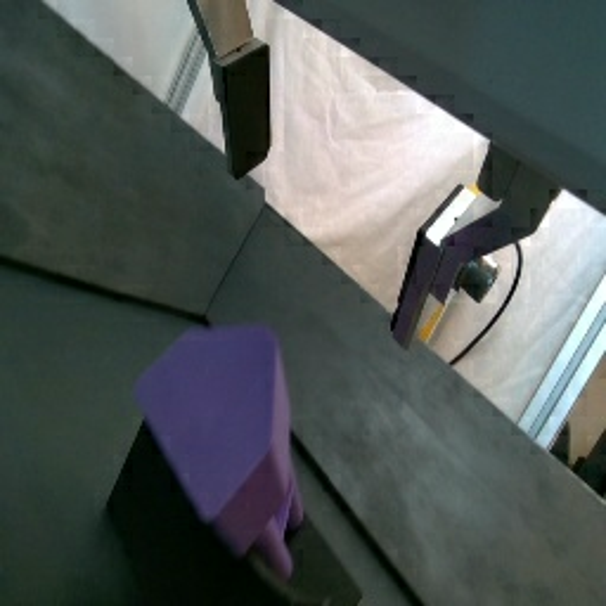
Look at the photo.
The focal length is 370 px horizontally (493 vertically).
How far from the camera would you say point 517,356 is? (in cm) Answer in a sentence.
From the lens, point 517,356 is about 51.0 cm away.
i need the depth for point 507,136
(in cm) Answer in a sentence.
Point 507,136 lies at roughly 9.2 cm from the camera.
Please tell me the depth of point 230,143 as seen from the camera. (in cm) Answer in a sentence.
The z-distance from the camera to point 230,143 is 18.8 cm.
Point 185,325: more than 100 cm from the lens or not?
no
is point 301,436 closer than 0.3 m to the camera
no
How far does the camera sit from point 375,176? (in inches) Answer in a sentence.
Seen from the camera, point 375,176 lies at a depth of 25.5 in.
